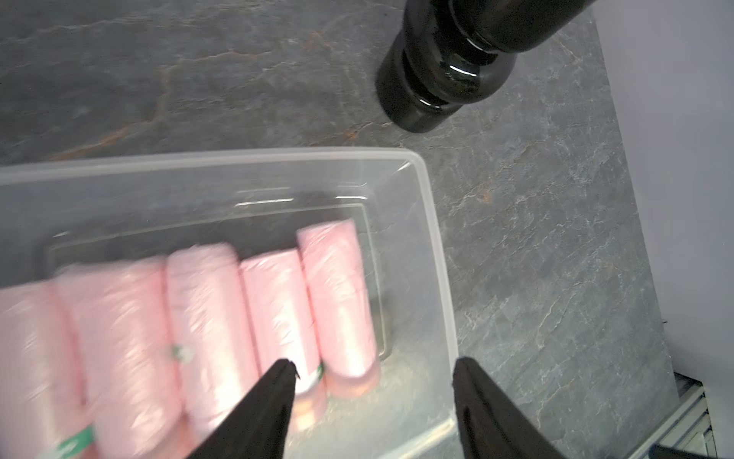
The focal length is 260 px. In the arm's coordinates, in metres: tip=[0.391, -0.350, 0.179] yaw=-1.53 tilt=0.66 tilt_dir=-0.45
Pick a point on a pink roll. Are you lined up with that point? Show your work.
Pink roll: at (210, 321)
Going straight down, the gripper lands at: (319, 311)
Gap right in the image ≈ -0.073 m
Gap up in the image ≈ 0.000 m
Image right, in the arm's axes = (cos(yaw), sin(yaw)) = (cos(-1.53), sin(-1.53)) = (0.041, -0.999)
Image up, in the arm's axes = (-sin(yaw), cos(yaw)) = (0.999, 0.041)
Move = gap right · image right + gap up · image up = -0.073 · (0.041, -0.999) + 0.000 · (0.999, 0.041) = (-0.003, 0.073) m
New position = tip + move = (0.391, -0.350) + (-0.003, 0.073) = (0.388, -0.277) m
Length of the move = √((-0.003)² + 0.073²) = 0.073 m
Lined up (within 0.02 m)? 0.073 ≥ 0.02, so no
